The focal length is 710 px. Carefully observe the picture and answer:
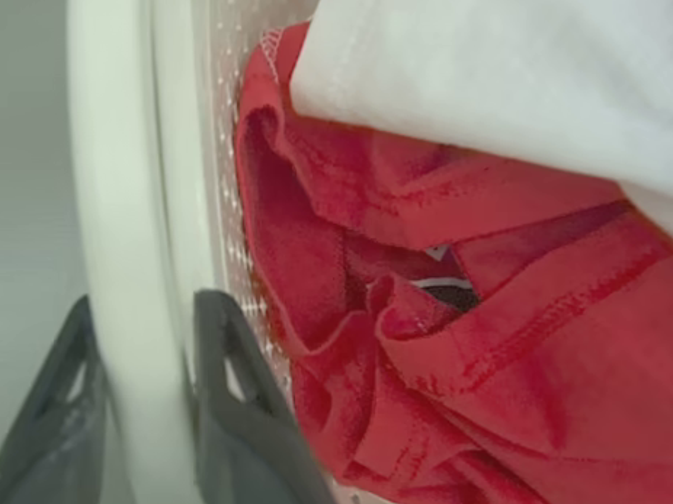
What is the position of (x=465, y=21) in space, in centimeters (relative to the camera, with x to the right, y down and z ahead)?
(2.3, -4.2, 14.4)

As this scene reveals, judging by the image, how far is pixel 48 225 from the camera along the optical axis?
0.357 metres

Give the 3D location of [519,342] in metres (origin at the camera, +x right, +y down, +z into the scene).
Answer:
(0.041, 0.021, 0.181)

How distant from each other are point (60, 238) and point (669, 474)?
28.5 centimetres

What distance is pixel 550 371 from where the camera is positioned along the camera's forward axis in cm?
18.0

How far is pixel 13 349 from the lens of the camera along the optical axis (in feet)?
1.124

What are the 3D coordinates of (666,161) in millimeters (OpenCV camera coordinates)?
(53, -15, 136)

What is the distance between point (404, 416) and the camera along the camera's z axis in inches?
7.52

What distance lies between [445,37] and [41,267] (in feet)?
0.899

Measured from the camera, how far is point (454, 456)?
197 mm

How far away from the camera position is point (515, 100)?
0.463ft

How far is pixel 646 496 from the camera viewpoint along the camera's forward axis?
19.1 centimetres

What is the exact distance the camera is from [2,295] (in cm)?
34.4

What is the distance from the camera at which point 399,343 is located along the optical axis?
18.1 cm
